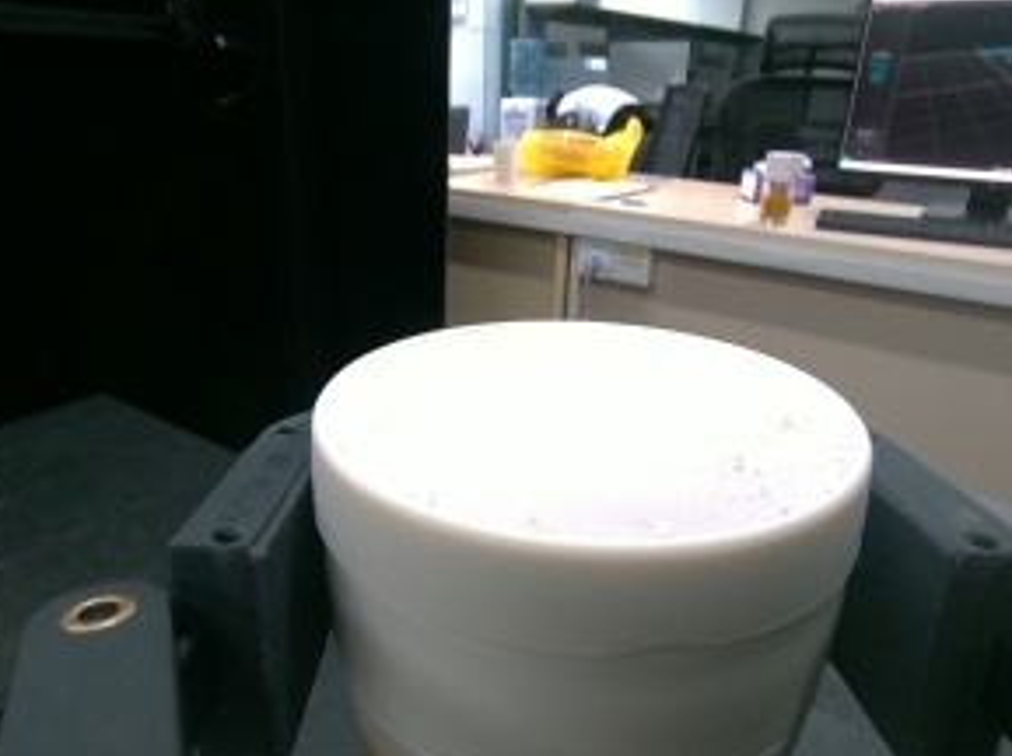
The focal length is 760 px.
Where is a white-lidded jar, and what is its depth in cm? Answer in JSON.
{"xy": [590, 547], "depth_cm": 5.8}
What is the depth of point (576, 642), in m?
0.061
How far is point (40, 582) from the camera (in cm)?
26.6
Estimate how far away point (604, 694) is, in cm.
6.2
